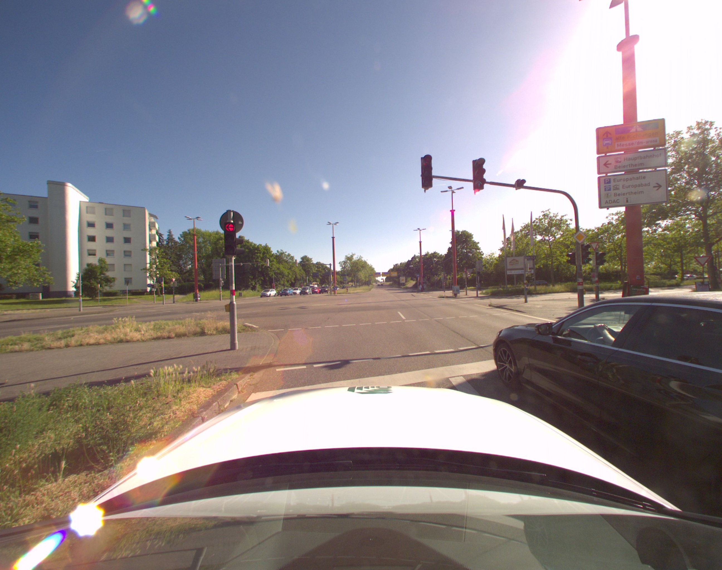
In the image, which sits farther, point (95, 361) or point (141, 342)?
point (141, 342)

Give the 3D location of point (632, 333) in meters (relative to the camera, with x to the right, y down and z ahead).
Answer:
(2.19, 0.40, 2.21)

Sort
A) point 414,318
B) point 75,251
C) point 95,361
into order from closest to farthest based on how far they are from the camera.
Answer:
1. point 95,361
2. point 414,318
3. point 75,251

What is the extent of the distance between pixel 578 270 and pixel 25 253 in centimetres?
9845

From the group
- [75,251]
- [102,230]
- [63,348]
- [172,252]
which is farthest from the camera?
[172,252]

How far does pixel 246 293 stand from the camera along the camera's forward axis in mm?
63863

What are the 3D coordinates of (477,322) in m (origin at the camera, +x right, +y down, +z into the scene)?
(4.44, 1.54, 10.73)

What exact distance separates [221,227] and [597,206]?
12426mm

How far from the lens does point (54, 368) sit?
569 cm

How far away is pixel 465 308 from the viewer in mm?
16688

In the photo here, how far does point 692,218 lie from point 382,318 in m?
35.0

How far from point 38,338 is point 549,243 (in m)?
46.9

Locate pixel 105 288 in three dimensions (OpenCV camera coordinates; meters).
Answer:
(-51.72, 1.01, 53.57)

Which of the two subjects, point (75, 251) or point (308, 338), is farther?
point (75, 251)

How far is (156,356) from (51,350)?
13.0 feet

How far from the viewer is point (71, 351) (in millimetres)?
7303

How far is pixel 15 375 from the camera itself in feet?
17.2

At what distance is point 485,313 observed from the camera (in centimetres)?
1368

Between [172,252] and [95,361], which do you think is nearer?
[95,361]

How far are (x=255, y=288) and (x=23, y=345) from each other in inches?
2470

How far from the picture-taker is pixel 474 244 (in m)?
66.3

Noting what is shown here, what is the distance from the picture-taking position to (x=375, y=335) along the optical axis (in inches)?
329

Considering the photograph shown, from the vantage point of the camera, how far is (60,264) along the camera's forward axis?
47.6m
